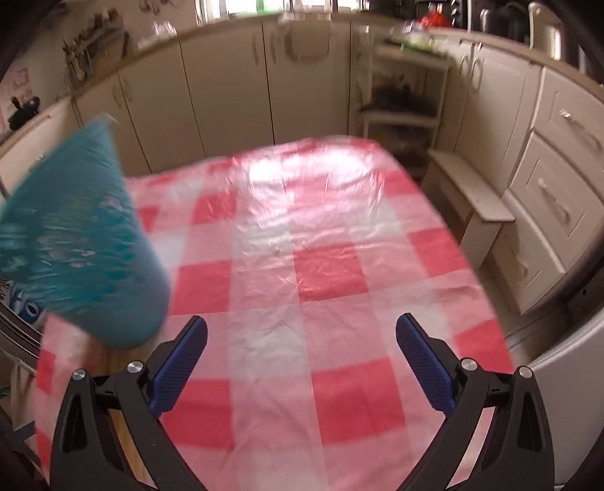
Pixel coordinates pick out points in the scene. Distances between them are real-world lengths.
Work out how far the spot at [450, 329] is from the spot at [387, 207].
17.1 centimeters
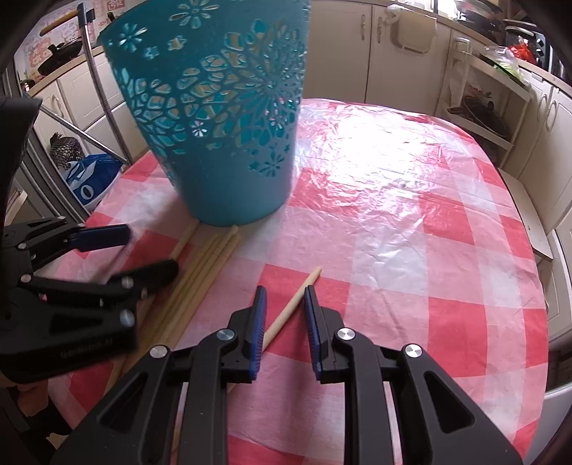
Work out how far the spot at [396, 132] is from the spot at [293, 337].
27.8 centimeters
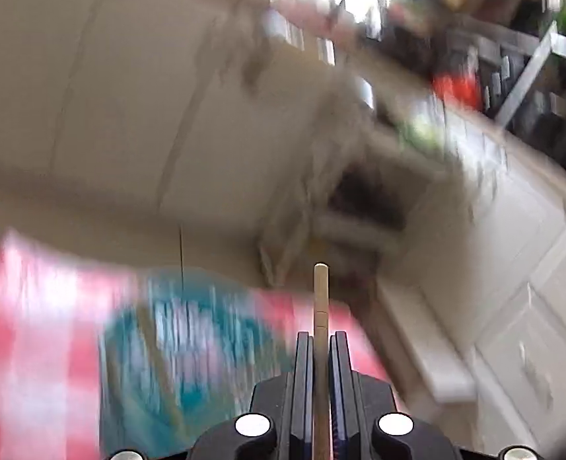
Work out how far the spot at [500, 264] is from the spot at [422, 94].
60.2 centimeters
